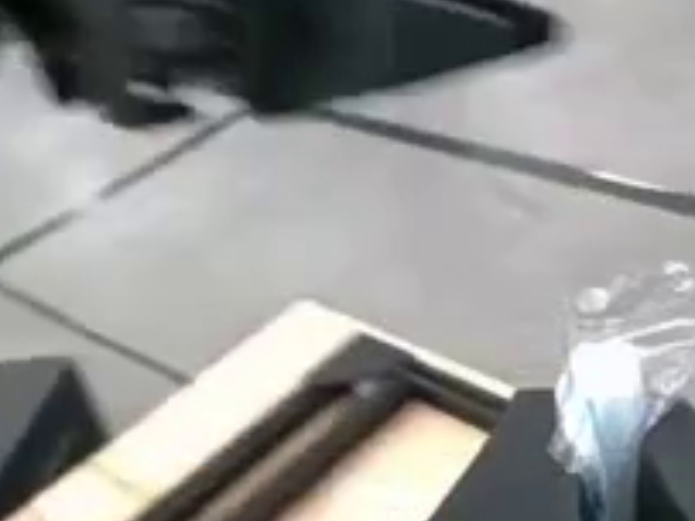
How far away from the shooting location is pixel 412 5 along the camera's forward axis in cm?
33.2

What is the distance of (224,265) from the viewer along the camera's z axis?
2.88 m

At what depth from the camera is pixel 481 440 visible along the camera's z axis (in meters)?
0.77

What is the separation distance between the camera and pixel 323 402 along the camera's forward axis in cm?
83.0

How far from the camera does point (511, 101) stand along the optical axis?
10.656 feet

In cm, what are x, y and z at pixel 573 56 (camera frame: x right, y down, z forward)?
(70.9, -63.5, 339.7)

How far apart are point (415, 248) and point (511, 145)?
517 mm

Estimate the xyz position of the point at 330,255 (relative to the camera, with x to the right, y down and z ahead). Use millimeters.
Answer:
(-33, -13, 2772)

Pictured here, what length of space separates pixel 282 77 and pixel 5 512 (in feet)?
5.76

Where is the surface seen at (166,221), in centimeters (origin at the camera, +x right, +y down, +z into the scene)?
(-48.9, -11.0, 316.7)

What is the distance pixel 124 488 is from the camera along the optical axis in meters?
0.83

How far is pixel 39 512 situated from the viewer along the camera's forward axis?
2.747 feet

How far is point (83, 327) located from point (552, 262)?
1.15 meters

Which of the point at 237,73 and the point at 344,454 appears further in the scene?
the point at 344,454

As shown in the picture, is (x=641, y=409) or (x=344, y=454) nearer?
(x=641, y=409)

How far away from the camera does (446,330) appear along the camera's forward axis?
2373 mm

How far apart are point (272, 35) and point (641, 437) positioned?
0.27 metres

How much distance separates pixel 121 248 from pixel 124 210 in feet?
0.70

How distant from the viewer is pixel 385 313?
97.94 inches

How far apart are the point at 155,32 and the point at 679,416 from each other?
25.9cm

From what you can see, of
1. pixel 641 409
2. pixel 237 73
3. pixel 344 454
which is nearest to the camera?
pixel 641 409

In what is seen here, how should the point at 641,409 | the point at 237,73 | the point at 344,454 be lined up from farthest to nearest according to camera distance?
1. the point at 344,454
2. the point at 237,73
3. the point at 641,409
